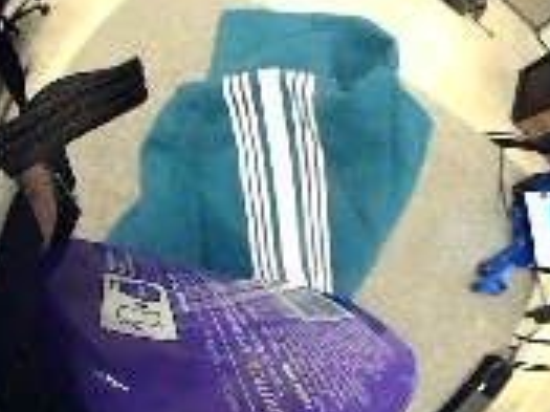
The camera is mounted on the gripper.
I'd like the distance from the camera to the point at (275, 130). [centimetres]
17.2
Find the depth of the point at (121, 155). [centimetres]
24.8
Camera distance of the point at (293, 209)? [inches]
7.7
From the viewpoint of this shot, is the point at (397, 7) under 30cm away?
No.
